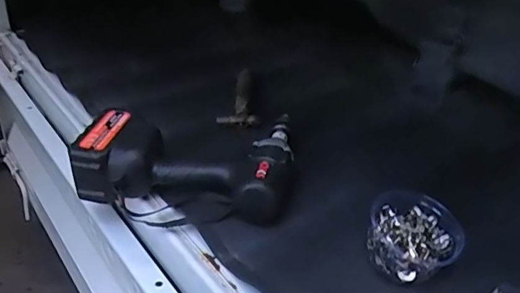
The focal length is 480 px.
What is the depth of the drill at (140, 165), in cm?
58.1
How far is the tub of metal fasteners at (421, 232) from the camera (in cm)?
49.1
